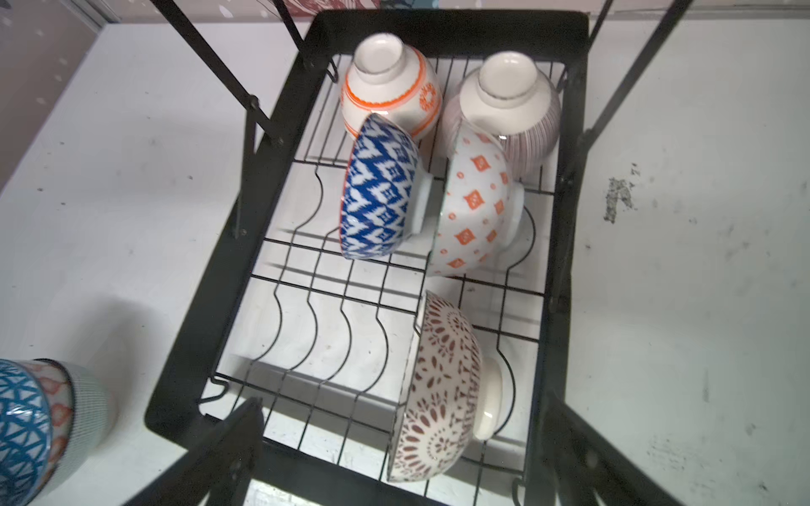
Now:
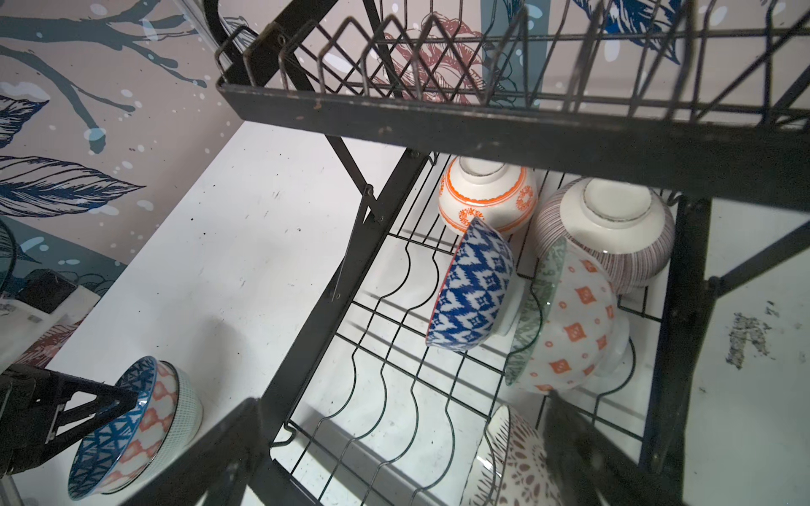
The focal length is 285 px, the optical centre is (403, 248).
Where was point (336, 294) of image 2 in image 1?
[240, 231]
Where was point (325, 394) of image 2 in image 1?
[253, 340]
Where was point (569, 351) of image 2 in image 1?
[471, 219]
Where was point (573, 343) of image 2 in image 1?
[474, 210]
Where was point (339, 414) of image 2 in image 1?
[269, 353]
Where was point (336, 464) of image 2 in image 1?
[274, 398]
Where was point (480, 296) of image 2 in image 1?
[385, 189]
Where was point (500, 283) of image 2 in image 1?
[405, 174]
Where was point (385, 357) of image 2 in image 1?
[309, 285]
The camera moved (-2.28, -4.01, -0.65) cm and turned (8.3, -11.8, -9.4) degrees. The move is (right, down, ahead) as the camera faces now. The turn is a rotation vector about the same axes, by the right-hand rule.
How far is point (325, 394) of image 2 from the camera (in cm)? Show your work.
In image 1: (253, 340)
Lens distortion: small, but non-square pixels can throw off triangulation
Depth ≈ 31.0 cm
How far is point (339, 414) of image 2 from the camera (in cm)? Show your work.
In image 1: (269, 353)
Lens distortion: small, but non-square pixels can throw off triangulation
Depth ≈ 29.5 cm
